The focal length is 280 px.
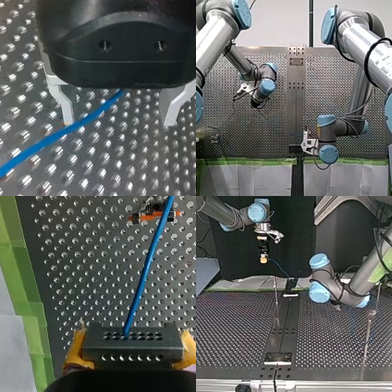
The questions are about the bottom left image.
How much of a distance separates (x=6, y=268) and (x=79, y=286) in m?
0.115

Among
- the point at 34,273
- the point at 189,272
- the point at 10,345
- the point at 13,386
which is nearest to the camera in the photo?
the point at 189,272

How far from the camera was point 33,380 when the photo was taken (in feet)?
1.817

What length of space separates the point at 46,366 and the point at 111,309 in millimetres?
180

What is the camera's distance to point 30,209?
1.308 feet

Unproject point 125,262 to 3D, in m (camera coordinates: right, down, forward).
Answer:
(0.040, -0.046, 0.403)

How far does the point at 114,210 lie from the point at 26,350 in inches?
11.77

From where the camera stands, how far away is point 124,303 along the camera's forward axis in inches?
17.13

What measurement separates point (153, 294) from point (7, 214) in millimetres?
236

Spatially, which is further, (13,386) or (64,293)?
(13,386)

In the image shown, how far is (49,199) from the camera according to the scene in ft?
1.267

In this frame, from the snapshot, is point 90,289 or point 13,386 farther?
point 13,386

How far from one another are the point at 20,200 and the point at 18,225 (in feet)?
0.116

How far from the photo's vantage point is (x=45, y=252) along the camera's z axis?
42.3 cm

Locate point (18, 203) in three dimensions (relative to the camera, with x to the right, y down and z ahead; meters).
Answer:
(-0.107, -0.123, 0.398)

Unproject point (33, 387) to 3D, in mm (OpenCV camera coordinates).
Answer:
(-125, 183, 562)

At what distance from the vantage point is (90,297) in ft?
1.455

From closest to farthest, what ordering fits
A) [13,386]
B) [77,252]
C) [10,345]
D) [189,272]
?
[189,272] → [77,252] → [10,345] → [13,386]

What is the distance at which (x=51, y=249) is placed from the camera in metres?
0.418

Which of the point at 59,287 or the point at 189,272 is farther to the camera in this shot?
the point at 59,287

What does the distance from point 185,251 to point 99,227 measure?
124mm

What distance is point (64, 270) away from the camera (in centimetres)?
43.0

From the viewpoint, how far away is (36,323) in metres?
0.486
